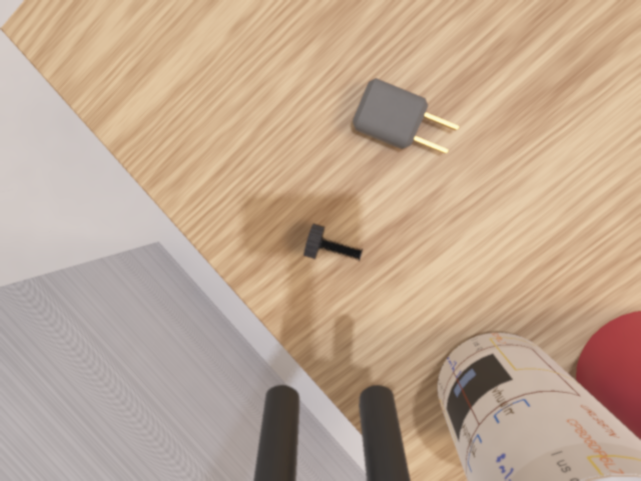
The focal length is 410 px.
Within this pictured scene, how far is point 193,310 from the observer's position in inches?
35.56

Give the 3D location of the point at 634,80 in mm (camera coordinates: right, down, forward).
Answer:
(160, -81, 208)

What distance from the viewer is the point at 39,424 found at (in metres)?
0.473

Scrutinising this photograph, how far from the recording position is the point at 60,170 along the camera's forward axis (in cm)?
98.9

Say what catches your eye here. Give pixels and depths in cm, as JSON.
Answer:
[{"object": "bolt", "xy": [321, 244], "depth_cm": 22.3}, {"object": "can", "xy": [529, 417], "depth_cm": 15.2}, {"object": "plug", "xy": [394, 115], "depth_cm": 20.5}]

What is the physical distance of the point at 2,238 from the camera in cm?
103.0

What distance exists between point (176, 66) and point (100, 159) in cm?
87.3

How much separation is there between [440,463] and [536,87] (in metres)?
0.221

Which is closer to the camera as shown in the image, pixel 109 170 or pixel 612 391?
pixel 612 391

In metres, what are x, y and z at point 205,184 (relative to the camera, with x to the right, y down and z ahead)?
(-0.067, -0.032, 0.238)

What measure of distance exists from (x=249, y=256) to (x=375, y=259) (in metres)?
0.073

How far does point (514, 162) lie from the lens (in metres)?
0.219

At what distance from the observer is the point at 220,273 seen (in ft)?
0.801

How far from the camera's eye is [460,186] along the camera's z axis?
0.224 metres

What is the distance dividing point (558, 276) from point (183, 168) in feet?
0.721

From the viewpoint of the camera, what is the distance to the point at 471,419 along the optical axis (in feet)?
0.580

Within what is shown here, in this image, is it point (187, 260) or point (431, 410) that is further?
point (187, 260)
